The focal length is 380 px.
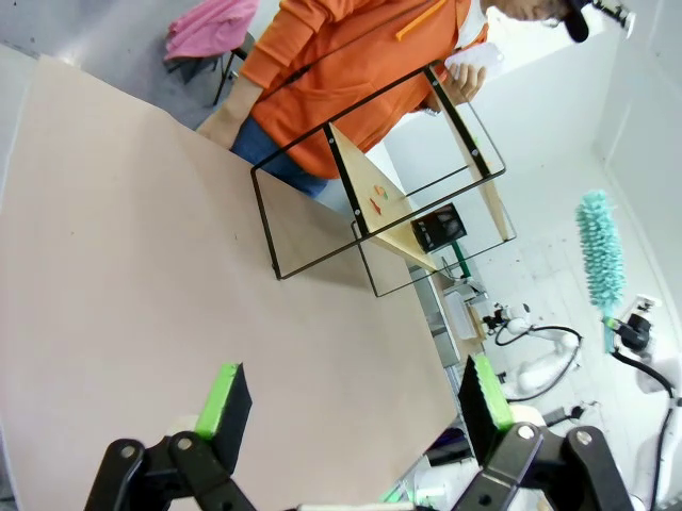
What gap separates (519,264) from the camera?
12.690 ft

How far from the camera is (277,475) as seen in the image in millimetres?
387

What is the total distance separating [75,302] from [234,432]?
0.251 m

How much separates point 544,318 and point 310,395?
3.677 meters

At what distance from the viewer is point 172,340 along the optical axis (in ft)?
1.154

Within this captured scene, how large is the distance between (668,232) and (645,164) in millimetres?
667

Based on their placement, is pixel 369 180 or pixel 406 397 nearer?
pixel 369 180

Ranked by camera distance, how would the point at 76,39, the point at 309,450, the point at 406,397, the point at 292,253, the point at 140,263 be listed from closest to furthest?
the point at 140,263, the point at 309,450, the point at 292,253, the point at 406,397, the point at 76,39

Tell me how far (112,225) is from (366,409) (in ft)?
1.626

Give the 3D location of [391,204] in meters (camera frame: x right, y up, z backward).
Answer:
(0.081, 0.132, -0.713)

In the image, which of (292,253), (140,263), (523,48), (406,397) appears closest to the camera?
(140,263)

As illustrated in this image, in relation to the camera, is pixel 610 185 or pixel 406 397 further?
pixel 610 185

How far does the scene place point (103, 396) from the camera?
25.6 cm

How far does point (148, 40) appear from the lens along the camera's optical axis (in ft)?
6.116

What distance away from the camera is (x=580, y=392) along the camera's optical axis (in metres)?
3.121

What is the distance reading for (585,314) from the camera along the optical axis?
10.904 ft

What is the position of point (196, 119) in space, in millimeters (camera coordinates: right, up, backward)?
(-907, 926, -2046)

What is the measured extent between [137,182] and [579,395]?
12.752 feet

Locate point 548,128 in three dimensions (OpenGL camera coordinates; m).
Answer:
(1.914, 1.408, -3.170)

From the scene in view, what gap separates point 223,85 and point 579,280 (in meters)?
3.671

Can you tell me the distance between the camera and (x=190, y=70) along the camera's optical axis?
203.6 centimetres

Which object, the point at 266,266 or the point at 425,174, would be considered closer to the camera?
the point at 266,266

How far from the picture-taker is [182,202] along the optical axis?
1.493 feet
